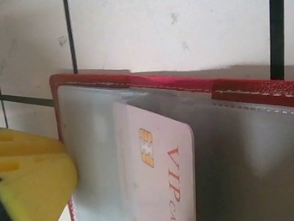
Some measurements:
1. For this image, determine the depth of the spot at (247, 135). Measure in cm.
Estimated at 8.7 cm.
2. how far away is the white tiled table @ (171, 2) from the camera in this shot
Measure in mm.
About 108 mm.
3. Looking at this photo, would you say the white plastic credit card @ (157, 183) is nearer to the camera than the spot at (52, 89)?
Yes
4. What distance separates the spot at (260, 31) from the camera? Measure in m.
It's about 0.086 m away.
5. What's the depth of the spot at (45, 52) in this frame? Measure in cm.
It's roughly 17.7 cm from the lens.
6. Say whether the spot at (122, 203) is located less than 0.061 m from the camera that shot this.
No
